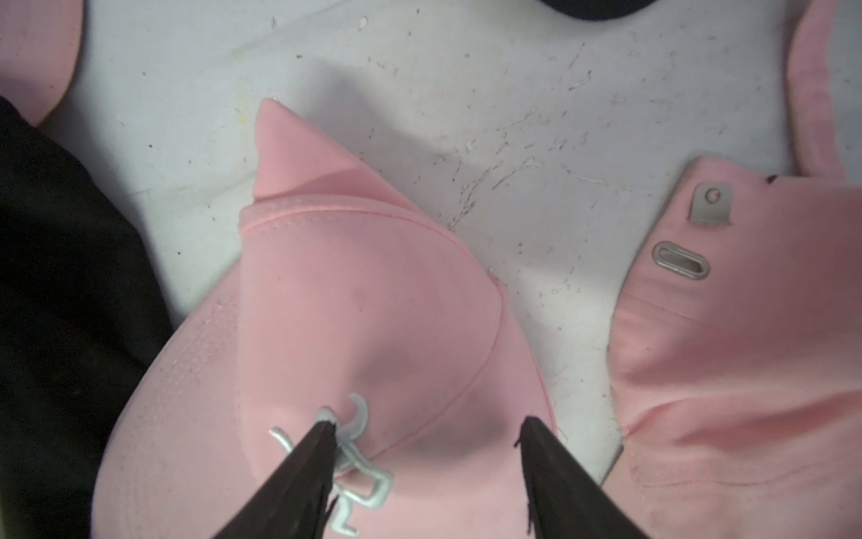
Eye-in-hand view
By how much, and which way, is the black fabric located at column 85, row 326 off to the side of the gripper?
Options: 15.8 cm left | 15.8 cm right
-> 15.8 cm left
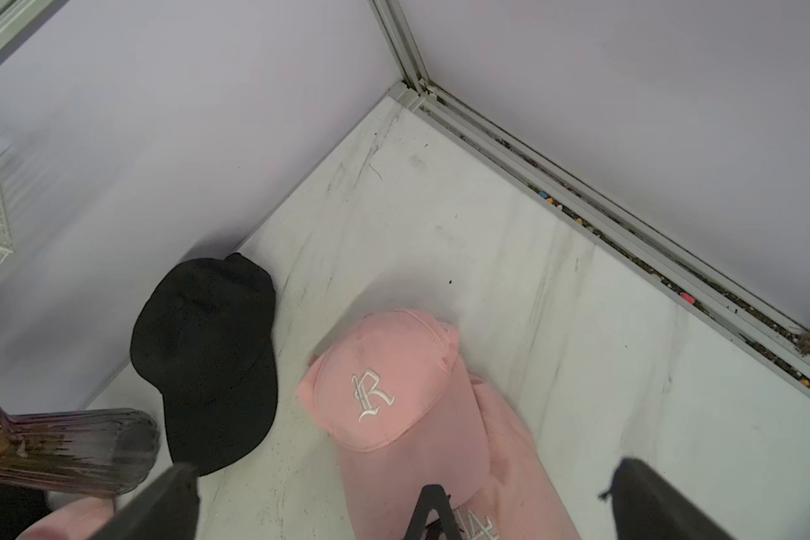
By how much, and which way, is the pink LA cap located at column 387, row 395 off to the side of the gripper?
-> 1.4 cm left
